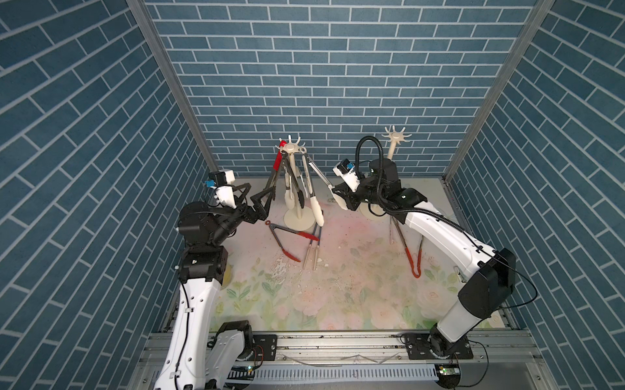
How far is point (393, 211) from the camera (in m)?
0.58
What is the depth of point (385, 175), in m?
0.59
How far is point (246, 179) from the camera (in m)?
1.24
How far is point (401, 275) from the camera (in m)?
0.91
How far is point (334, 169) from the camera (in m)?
0.68
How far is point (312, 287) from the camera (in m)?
0.88
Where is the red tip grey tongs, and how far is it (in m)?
(308, 236), 1.002 m
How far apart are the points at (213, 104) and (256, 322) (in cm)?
83.9
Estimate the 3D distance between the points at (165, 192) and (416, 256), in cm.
96.9
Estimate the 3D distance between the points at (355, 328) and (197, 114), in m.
1.02
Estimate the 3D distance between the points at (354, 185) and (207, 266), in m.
0.42
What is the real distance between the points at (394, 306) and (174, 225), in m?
0.85
